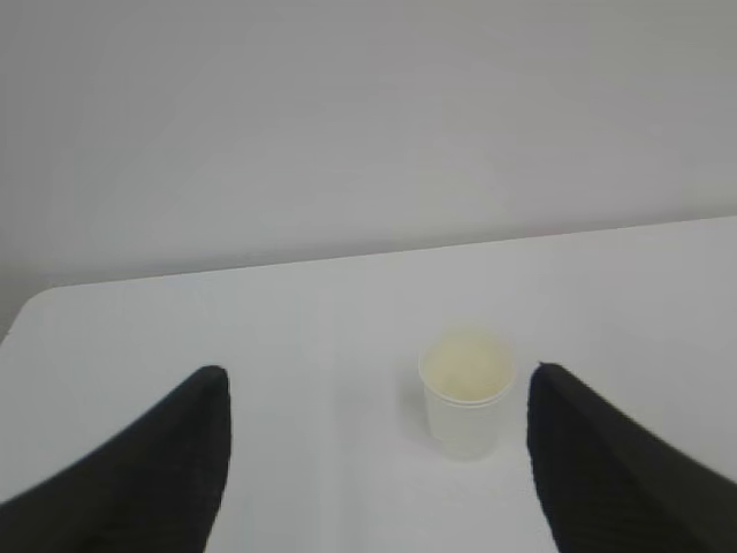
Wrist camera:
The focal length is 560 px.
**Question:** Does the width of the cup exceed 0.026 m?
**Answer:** Yes.

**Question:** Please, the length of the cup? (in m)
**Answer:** ~0.096 m.

